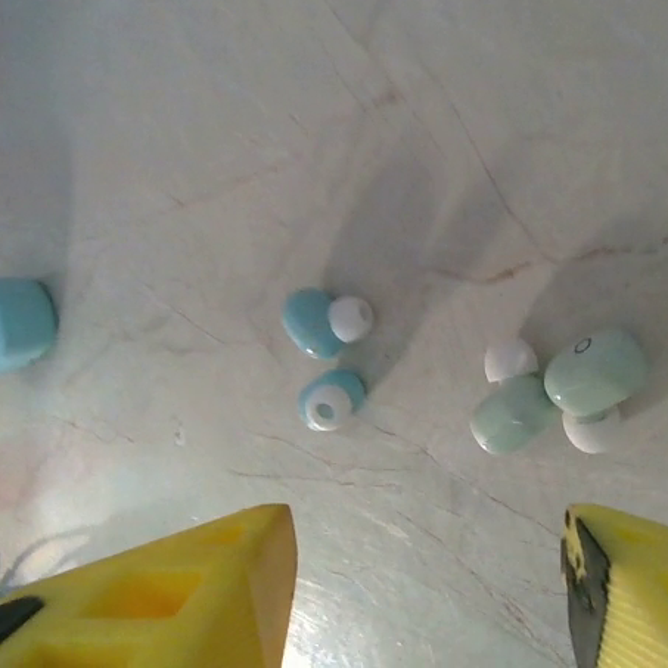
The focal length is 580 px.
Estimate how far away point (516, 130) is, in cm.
13.0
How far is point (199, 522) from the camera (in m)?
0.235
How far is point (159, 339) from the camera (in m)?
0.226
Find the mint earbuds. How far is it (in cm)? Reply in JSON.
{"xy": [561, 394], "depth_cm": 12.3}
